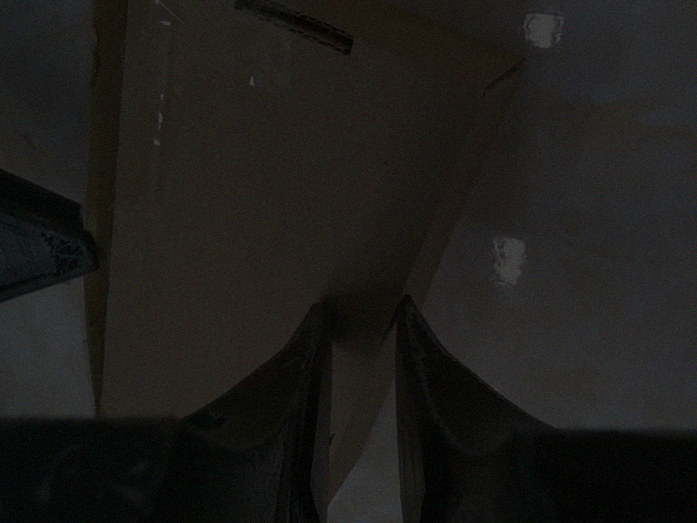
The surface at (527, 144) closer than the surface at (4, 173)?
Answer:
yep
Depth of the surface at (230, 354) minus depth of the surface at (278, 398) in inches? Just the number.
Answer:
3.4
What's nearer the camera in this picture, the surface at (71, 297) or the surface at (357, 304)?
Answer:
surface at (357, 304)
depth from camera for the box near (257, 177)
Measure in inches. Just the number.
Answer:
5.4
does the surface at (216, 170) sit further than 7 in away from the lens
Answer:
nope
